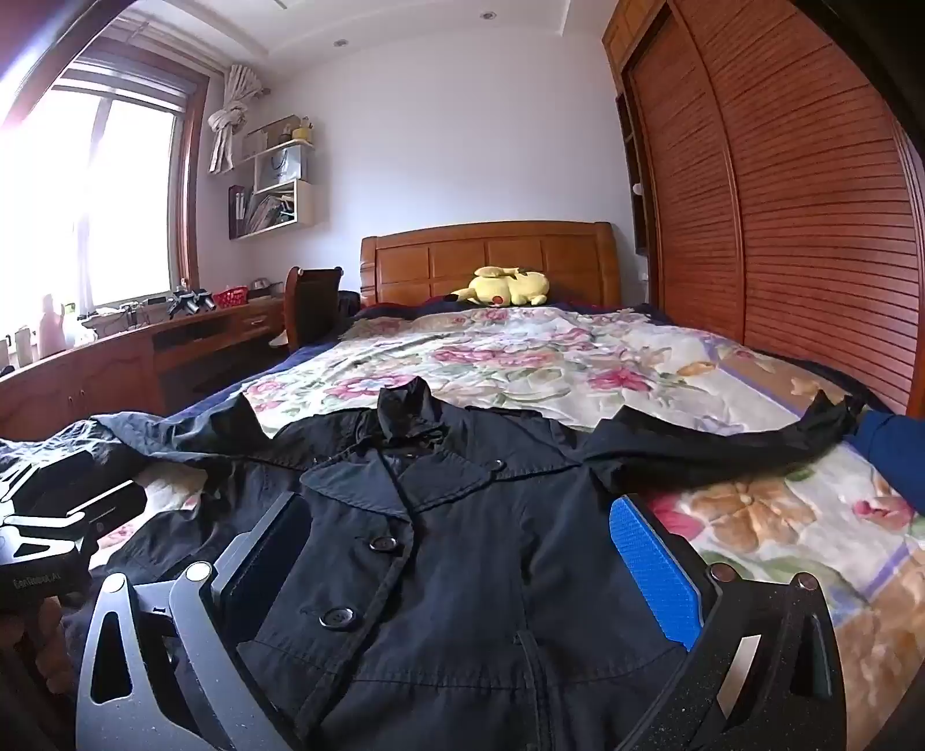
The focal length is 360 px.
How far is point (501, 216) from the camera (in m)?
1.775
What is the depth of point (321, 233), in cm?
191.2
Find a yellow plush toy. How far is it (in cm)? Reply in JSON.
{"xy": [496, 285], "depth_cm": 160.3}
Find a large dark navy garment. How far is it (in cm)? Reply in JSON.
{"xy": [457, 603], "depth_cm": 19.8}
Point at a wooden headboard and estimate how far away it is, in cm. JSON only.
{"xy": [409, 267], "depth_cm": 183.2}
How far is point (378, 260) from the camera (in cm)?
185.3
